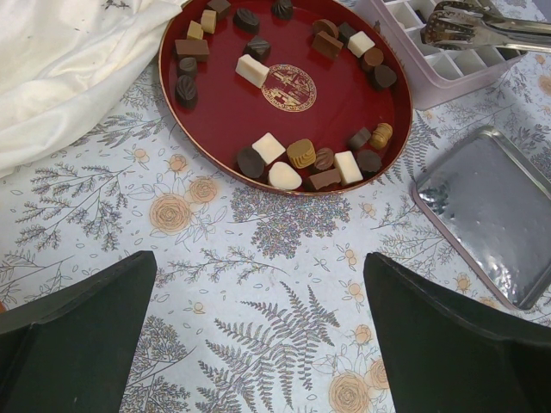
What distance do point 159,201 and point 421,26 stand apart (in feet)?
1.294

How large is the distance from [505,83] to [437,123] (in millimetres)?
167

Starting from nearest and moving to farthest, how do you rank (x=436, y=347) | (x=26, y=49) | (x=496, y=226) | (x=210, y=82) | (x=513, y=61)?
(x=436, y=347) < (x=26, y=49) < (x=210, y=82) < (x=496, y=226) < (x=513, y=61)

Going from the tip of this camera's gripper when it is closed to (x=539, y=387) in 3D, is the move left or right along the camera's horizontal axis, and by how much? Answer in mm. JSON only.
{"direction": "right", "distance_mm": 47}

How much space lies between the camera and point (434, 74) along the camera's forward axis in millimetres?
446

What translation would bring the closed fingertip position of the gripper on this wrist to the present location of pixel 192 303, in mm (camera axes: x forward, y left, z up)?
(180, 68, -66)

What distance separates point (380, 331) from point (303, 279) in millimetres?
237

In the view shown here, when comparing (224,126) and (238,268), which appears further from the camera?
(224,126)

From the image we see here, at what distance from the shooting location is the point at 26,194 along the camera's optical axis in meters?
0.327

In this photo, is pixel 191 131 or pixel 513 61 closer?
pixel 191 131

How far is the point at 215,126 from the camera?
400mm

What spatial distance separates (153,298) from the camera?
0.322 meters

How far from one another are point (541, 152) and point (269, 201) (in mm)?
409

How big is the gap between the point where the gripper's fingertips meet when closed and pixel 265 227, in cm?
22.6

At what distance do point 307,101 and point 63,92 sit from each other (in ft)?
0.851

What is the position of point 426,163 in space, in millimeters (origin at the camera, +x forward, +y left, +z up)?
(463, -187, 54)

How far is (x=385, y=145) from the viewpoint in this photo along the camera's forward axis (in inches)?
17.27

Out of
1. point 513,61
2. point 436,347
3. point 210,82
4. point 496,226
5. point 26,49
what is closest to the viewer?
point 436,347

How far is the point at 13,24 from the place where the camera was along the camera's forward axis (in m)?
0.329

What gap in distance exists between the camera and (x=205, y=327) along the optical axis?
0.324 m

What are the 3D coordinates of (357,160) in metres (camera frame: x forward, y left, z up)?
(0.411, -0.090, 0.051)

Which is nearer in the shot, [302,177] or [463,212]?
[302,177]

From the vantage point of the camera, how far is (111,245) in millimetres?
329

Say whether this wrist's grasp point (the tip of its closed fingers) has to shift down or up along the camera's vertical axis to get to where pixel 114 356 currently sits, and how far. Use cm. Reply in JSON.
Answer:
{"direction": "down", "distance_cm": 2.5}

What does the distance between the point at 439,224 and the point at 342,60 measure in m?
0.241

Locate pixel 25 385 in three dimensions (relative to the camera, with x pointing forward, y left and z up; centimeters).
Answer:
(6.7, 4.7, -3.4)

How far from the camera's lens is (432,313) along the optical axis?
90 millimetres
